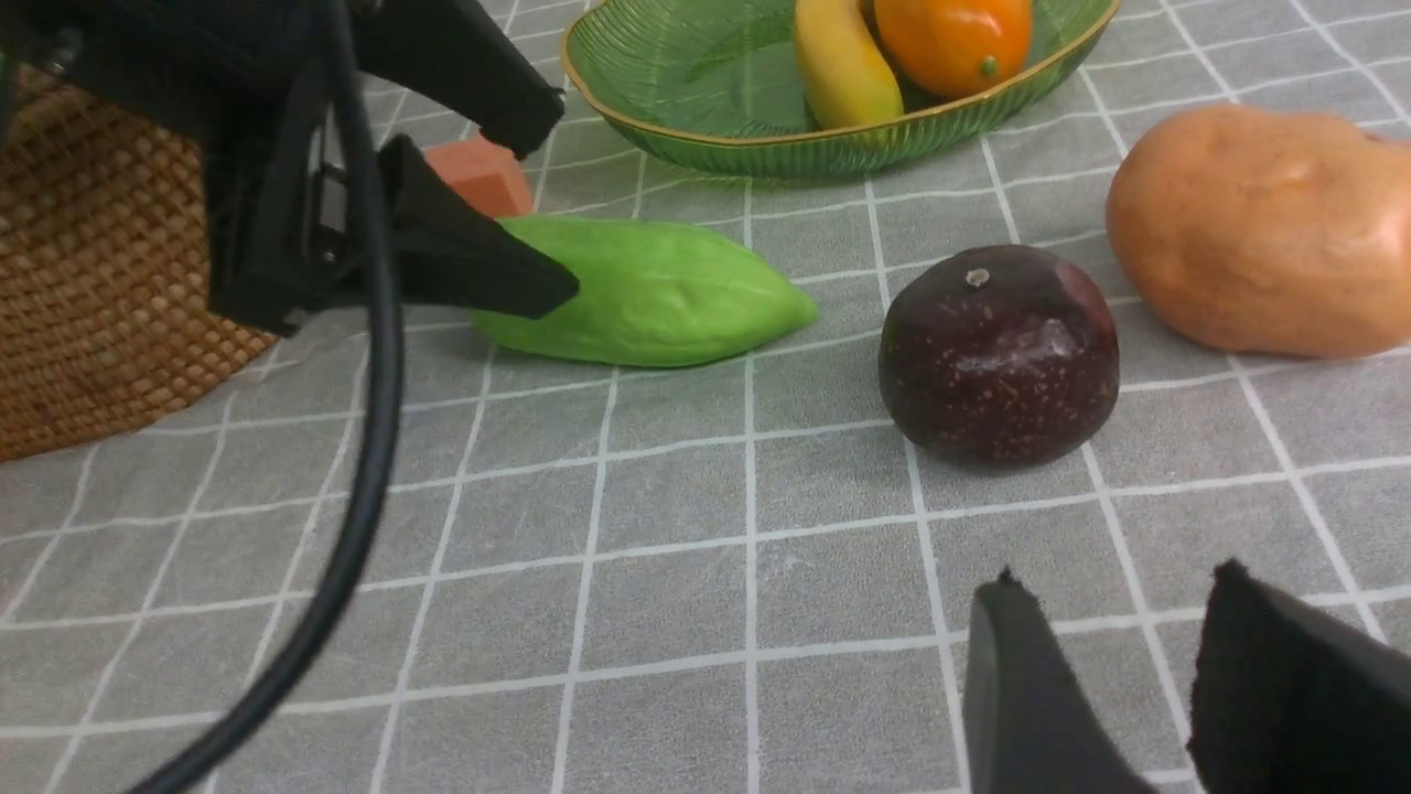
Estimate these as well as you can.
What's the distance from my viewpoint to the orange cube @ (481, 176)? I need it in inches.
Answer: 15.8 in, roughly.
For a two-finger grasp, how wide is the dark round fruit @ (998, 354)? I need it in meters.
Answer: I'd say 0.062 m.
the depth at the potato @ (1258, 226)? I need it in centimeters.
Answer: Maybe 26.2 cm.
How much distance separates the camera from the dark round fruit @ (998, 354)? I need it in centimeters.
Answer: Its depth is about 25.3 cm.
